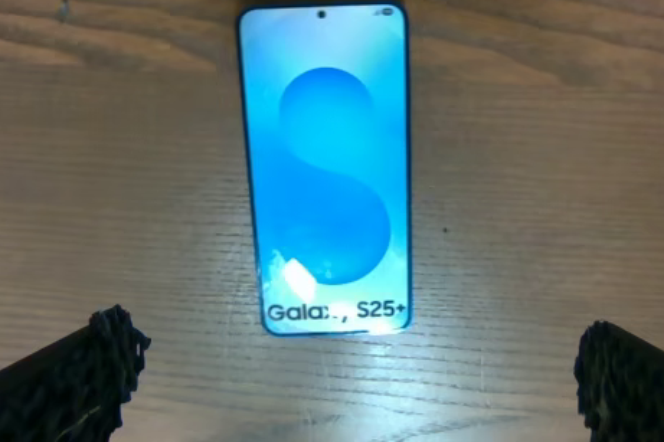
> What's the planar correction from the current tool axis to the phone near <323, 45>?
left 0.6 inches / up 1.4 inches
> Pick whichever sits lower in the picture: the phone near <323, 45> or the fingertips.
the fingertips
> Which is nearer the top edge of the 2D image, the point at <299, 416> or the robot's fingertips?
the robot's fingertips
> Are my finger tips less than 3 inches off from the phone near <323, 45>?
no
